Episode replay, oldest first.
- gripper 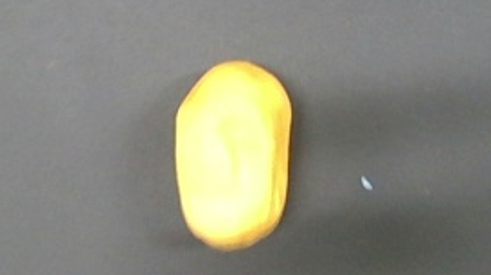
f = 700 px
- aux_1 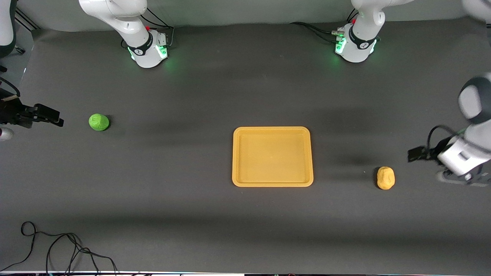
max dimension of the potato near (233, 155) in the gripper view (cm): 9.3
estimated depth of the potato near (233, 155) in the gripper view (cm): 33.2
